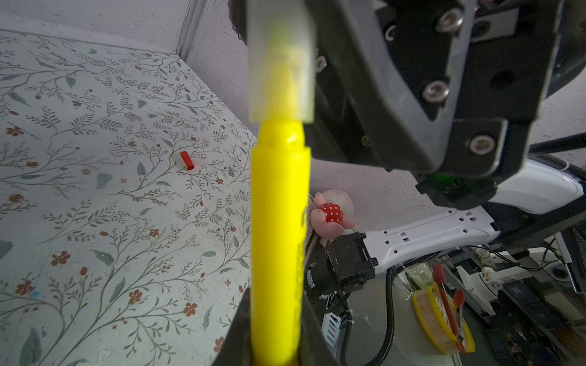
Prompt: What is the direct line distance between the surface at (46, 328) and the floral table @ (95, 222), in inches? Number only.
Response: 4.8

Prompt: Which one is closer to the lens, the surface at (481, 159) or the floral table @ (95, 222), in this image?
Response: surface at (481, 159)

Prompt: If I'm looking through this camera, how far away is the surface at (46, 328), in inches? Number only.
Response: 8.3

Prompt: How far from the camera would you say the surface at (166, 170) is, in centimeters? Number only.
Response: 41.1

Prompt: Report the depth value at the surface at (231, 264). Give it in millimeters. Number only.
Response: 375

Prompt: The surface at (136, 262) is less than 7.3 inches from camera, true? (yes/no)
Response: no

